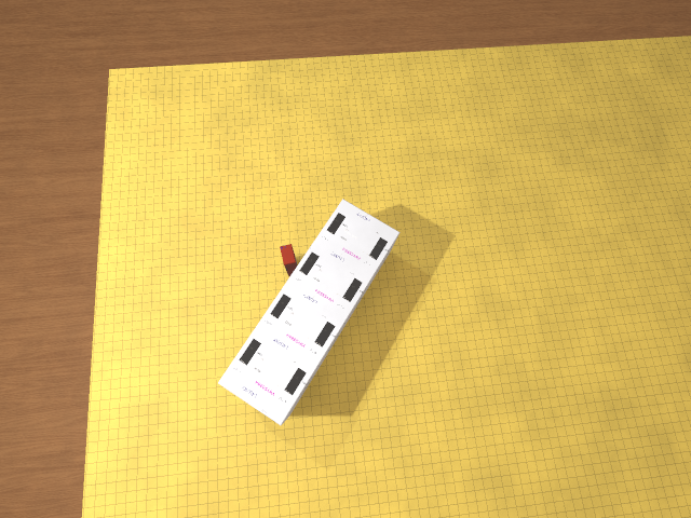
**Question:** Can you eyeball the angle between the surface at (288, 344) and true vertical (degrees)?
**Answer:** 90

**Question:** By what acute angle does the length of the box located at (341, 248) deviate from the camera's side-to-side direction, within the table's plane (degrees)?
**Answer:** 58

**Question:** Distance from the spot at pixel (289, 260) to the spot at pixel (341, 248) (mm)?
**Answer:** 66

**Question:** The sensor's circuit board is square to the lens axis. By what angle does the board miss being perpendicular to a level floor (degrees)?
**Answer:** 74

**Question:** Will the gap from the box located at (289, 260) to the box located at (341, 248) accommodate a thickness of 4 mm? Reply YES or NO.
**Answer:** YES

